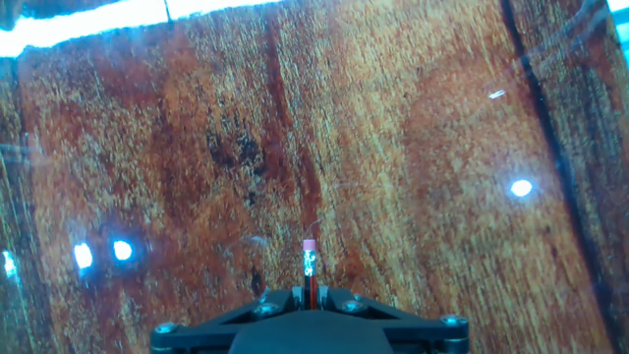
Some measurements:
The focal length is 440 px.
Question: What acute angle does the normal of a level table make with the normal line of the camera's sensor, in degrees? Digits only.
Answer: 4

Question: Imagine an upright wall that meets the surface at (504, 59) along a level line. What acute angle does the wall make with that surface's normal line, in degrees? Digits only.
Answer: 0

